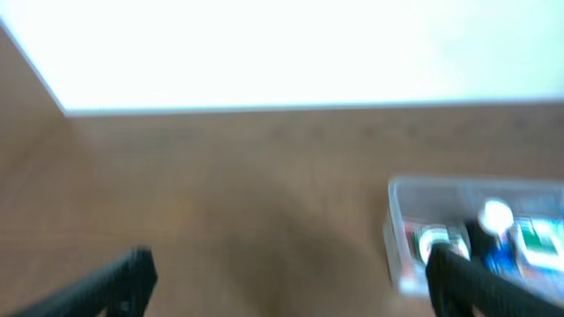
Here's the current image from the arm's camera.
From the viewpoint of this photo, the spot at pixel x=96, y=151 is 0.596 m away.
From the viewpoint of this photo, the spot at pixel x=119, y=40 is 0.573 m away.
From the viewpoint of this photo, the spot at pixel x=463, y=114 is 0.637 m away.
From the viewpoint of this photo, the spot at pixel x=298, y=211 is 0.475 m away.
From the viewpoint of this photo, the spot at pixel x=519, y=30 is 0.549 m away.
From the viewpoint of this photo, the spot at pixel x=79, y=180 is 0.540 m away.
